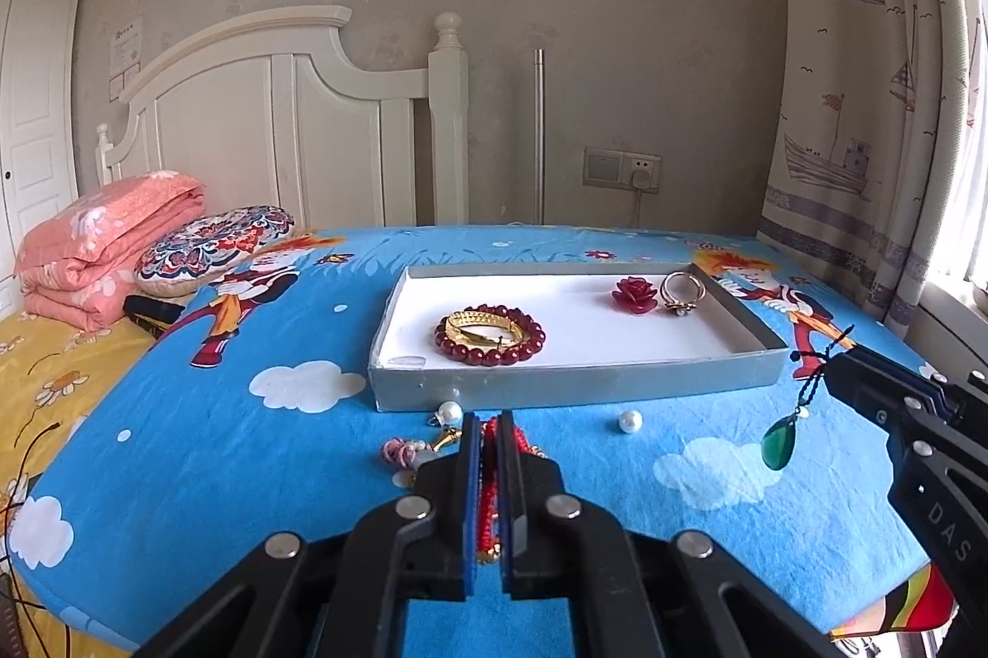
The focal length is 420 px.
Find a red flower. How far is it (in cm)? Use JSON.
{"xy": [635, 296], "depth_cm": 36.8}
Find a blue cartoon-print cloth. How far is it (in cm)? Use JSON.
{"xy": [244, 428], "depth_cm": 23.5}
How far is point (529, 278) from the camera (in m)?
0.400
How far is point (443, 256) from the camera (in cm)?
50.5
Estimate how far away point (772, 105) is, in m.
0.725
